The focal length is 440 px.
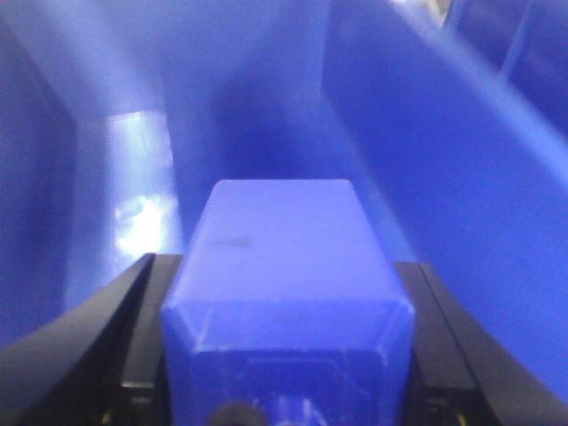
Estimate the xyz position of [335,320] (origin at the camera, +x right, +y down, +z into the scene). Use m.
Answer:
(0.010, 0.021, 0.074)

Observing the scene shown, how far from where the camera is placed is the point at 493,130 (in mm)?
260

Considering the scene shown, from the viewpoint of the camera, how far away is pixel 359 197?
429 mm

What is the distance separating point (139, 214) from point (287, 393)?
0.362m

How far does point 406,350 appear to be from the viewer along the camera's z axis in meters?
0.076

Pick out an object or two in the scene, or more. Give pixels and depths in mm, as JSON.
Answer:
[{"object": "blue bin", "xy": [461, 177], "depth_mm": 297}]

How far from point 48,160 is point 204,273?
0.398m

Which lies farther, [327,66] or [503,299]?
[327,66]

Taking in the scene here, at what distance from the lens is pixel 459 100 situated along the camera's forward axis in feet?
0.938

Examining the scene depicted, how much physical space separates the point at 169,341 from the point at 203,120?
0.443 metres

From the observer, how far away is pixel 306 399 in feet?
0.235

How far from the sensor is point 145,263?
10.8 centimetres

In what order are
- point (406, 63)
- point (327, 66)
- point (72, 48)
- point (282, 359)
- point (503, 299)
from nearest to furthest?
point (282, 359) < point (503, 299) < point (406, 63) < point (72, 48) < point (327, 66)

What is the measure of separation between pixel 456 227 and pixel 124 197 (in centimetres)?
29.6

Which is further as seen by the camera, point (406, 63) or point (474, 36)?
point (474, 36)

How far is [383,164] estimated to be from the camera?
0.407 meters

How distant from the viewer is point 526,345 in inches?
10.41

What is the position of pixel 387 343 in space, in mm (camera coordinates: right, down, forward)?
(18, 24, 72)
